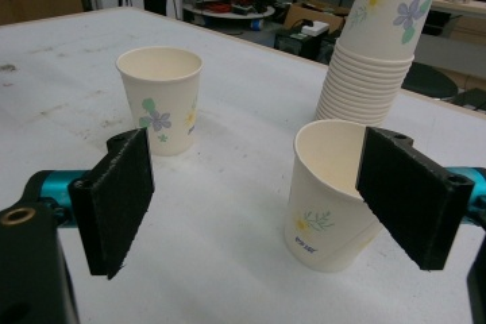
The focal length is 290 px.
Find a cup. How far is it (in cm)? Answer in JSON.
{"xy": [159, 69], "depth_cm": 27.7}
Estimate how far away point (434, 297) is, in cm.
18.8
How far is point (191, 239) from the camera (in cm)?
20.8
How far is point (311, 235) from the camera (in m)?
0.175
